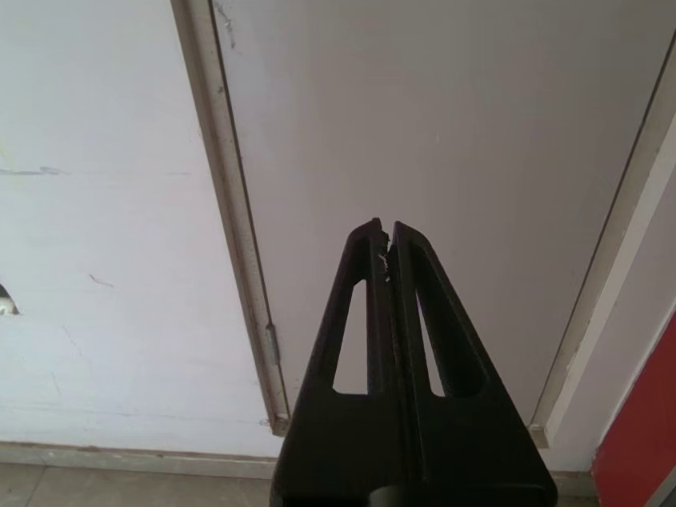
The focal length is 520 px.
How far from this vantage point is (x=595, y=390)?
90.5 centimetres

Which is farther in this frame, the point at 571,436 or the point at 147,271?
the point at 571,436

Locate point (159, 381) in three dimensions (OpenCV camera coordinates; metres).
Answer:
(-0.344, 0.247, 1.003)

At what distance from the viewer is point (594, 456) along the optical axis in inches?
40.61

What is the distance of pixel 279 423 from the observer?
1080 millimetres

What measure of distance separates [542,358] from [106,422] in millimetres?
907

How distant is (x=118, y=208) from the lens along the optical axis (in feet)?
2.400

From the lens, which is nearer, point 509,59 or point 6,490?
point 509,59

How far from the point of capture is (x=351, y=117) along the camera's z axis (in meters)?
0.647

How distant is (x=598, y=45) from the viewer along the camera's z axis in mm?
568

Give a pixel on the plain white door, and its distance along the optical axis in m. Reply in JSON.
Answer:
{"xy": [451, 128], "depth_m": 0.645}

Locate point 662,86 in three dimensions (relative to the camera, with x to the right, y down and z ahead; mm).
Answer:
(370, -190, 592)

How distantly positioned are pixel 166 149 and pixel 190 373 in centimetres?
48.0

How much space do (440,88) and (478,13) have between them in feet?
0.294

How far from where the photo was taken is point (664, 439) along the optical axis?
77.3cm

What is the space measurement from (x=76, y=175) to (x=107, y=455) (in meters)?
0.780

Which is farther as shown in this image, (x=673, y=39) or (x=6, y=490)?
(x=6, y=490)

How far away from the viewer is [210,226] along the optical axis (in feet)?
2.433
